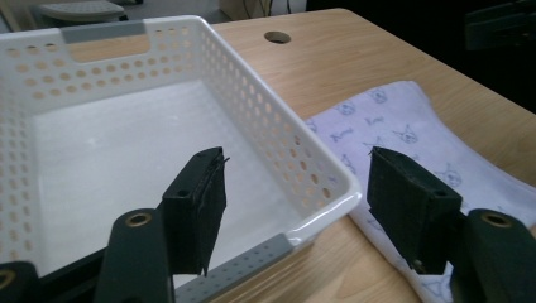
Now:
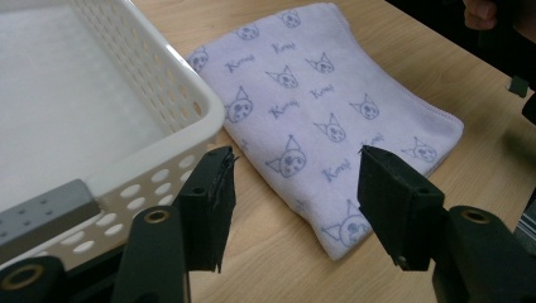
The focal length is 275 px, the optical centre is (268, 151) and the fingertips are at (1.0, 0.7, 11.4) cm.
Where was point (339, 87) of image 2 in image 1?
[423, 157]
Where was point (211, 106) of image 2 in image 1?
[351, 182]
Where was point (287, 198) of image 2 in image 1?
[387, 253]
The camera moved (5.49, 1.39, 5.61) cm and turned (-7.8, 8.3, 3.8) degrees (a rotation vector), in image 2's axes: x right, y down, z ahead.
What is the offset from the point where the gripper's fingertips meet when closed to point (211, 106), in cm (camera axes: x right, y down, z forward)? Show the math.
Match in image 1: (351, 182)
Lens distortion: small
Corrected for the turn = (351, 182) rotated by (7.8, -8.3, -3.8) degrees = (309, 140)
Shift in x = 309 − 211 = 98 px
Pixels from centre = 309 − 268 = 41 px
Depth = (focal length × move right − pixels from centre × move ahead) / shift = (275 × 5.49 − 41 × 5.61) / 98 = (1509.75 − 230.01) / 98 = 1279.74 / 98 = 13.1 cm
Right of the camera = (x − centre x) × depth / focal length = (211 − 268) × 13.1 / 275 = -2.7 cm
Down from the camera = (y − centre y) × depth / focal length = (106 − 151) × 13.1 / 275 = -2.1 cm
From the fingertips = (right, down, depth) − fingertips = (-2.7, -2.1, 13.1) − (1.0, 0.7, 11.4) = (-3.7, -2.8, 1.7) cm
If I closed now, would that point be between the fingertips? no
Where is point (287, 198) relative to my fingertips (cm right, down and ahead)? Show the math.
Match in image 1: (387, 253)
Lens distortion: small
Corrected for the turn = (387, 253) rotated by (7.8, -8.3, -3.8) degrees = (343, 202)
Shift in x = 343 − 287 = 56 px
Pixels from centre = 343 − 268 = 75 px
Depth = (focal length × move right − pixels from centre × move ahead) / shift = (275 × 5.49 − 75 × 5.61) / 56 = (1509.75 − 420.75) / 56 = 1089 / 56 = 19.4 cm
Right of the camera = (x − centre x) × depth / focal length = (287 − 268) × 19.4 / 275 = 1.3 cm
Down from the camera = (y − centre y) × depth / focal length = (198 − 151) × 19.4 / 275 = 3.3 cm
From the fingertips = (right, down, depth) − fingertips = (1.3, 3.3, 19.4) − (1.0, 0.7, 11.4) = (0.3, 2.6, 8.0) cm
If I closed now, would that point be between the fingertips? no
